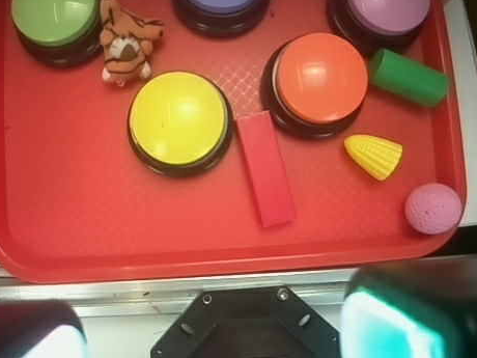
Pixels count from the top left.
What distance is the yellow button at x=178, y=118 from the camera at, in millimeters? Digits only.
256
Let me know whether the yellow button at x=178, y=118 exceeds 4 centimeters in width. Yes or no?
yes
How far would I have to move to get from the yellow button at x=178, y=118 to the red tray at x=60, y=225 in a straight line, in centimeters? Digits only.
13.9
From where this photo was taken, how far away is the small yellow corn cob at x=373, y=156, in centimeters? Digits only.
26.9
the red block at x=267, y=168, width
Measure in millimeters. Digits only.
29
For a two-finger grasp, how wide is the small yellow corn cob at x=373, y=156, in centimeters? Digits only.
2.8
